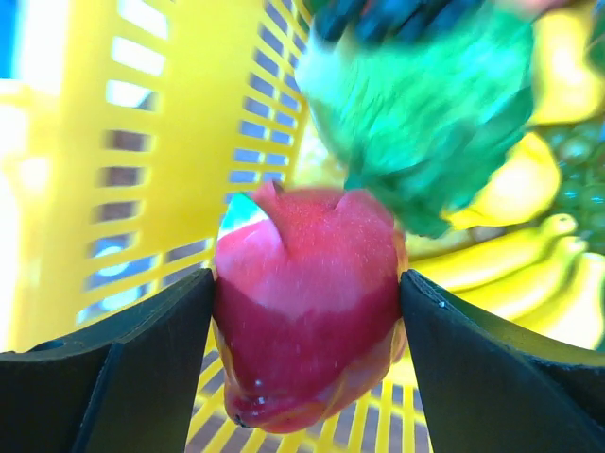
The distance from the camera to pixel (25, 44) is 4.5 inches.
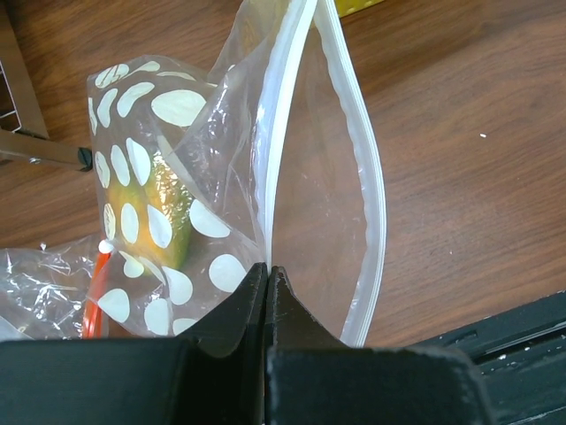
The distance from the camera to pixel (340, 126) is 12.4 inches.
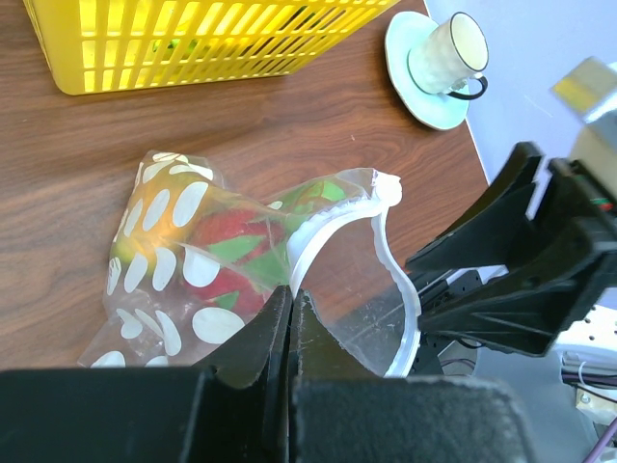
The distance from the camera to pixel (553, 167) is 9.2 inches.
